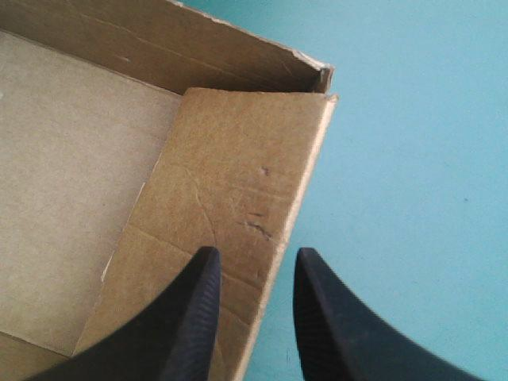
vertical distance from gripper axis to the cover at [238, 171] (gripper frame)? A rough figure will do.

2 centimetres up

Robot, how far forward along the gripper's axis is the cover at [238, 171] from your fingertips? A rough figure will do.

4 centimetres

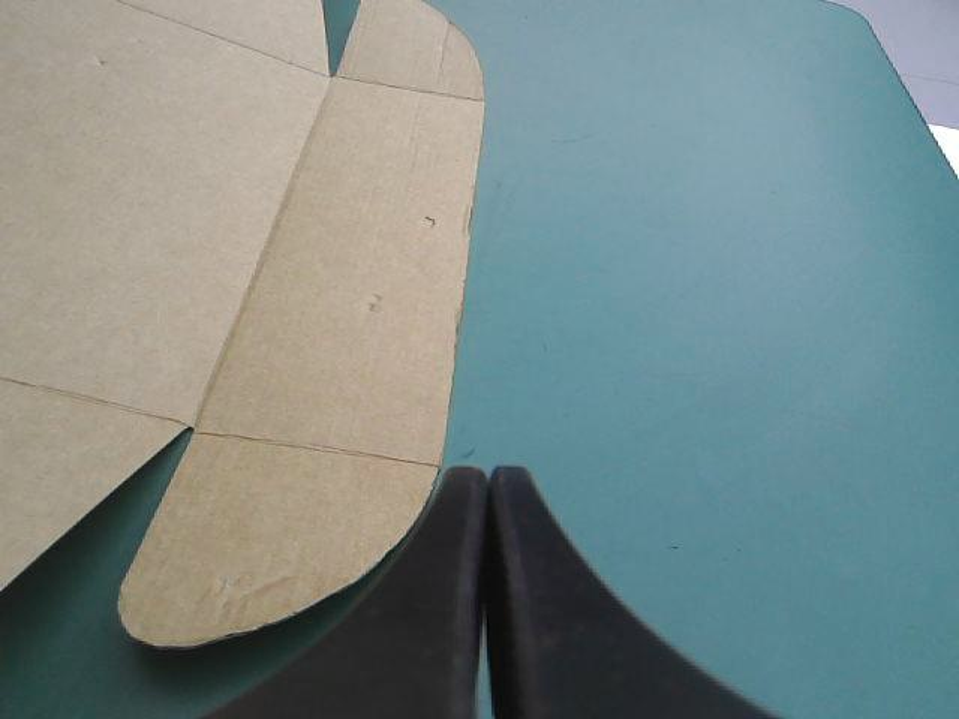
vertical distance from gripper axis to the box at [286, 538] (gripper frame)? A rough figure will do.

9 centimetres down

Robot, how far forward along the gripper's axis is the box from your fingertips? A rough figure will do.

12 centimetres

